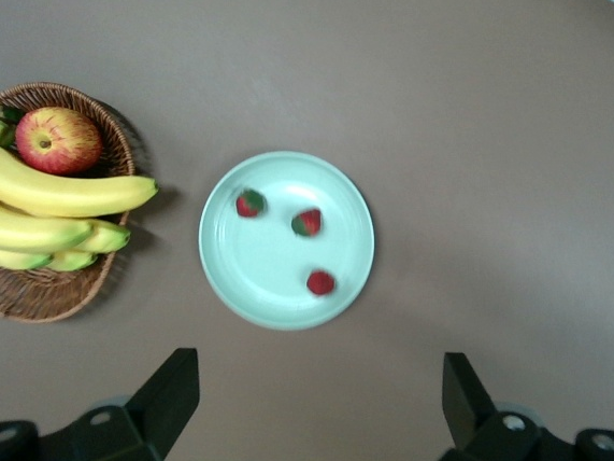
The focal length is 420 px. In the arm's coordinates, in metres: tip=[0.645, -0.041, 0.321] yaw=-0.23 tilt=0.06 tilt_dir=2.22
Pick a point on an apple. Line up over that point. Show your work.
Apple: at (59, 138)
Spot straight below the gripper: (351, 257)
Offset right in the picture ≈ -0.291 m
Offset up in the picture ≈ 0.134 m
Picture right, in the arm's axes = (cos(yaw), sin(yaw)) = (cos(-0.23), sin(-0.23)) = (0.974, -0.228)
Picture up, in the arm's axes = (-sin(yaw), cos(yaw)) = (0.228, 0.974)
Move = offset right × picture right + offset up × picture up = -0.291 × (0.974, -0.228) + 0.134 × (0.228, 0.974) = (-0.253, 0.197) m
New position = tip + move = (0.645, -0.041) + (-0.253, 0.197) = (0.392, 0.156) m
Distance to move = √((-0.253)² + 0.197²) = 0.321 m
Lined up before the move (within 0.02 m)? 0.321 ≥ 0.02, so no
